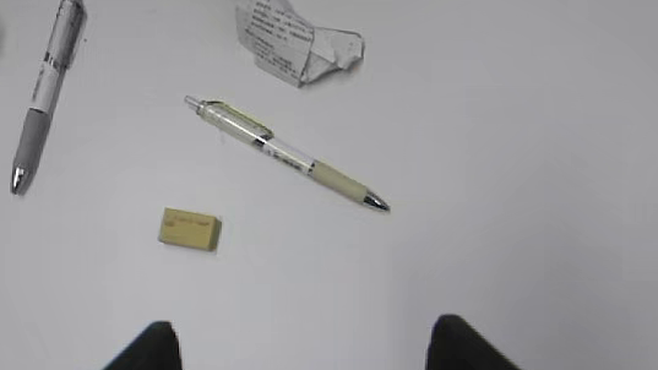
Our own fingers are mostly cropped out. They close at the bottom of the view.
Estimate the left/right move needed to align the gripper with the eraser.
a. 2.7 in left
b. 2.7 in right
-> a
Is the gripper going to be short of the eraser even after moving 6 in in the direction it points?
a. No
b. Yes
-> b
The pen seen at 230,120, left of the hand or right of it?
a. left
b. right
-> a
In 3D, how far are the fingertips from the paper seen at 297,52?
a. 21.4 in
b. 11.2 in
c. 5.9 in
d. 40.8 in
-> b
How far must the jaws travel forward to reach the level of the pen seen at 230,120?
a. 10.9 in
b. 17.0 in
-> a
